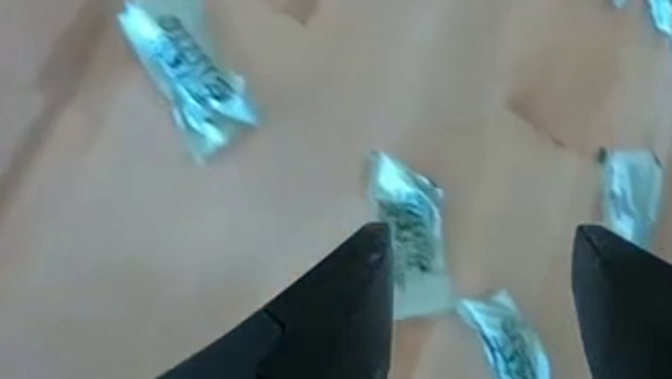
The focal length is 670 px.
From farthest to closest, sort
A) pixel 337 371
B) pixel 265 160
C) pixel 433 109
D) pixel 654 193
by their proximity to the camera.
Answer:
pixel 654 193
pixel 433 109
pixel 265 160
pixel 337 371

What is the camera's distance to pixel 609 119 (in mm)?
286

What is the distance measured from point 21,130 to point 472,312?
0.161 m

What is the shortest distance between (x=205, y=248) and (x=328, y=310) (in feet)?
0.497

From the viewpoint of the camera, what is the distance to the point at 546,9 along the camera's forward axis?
0.282 metres

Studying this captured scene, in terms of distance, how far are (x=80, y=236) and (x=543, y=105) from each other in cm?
18.3

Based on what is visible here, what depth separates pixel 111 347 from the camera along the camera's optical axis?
21.0cm

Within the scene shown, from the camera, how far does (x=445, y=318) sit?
0.807 ft

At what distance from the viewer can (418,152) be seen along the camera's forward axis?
9.92 inches

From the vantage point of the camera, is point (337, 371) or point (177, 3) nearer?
point (337, 371)

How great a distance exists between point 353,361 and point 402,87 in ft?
0.622

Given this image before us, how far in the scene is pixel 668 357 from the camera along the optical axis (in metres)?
0.071

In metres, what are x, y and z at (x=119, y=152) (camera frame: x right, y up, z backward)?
(-0.066, 0.012, -0.217)

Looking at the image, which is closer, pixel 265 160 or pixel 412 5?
pixel 265 160

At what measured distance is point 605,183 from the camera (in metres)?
0.279

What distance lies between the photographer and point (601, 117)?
0.932 ft

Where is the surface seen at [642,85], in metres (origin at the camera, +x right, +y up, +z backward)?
(0.145, 0.049, -0.296)

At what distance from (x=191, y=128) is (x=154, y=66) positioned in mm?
23

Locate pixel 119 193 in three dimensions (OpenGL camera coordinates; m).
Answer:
(-0.066, -0.001, -0.216)

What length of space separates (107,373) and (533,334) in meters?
0.149

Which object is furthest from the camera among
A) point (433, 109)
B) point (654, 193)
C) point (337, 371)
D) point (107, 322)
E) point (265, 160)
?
point (654, 193)

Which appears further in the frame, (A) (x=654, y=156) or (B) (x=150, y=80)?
(A) (x=654, y=156)

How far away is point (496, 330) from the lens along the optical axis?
24.4 cm
